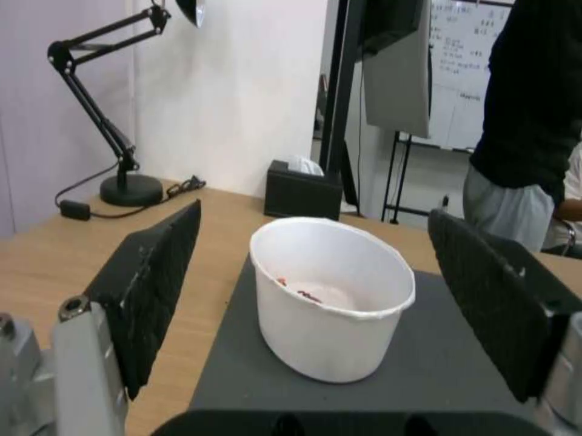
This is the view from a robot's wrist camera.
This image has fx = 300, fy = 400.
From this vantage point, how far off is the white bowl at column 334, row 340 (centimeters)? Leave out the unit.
32.0
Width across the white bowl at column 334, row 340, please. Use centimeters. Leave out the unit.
18.1
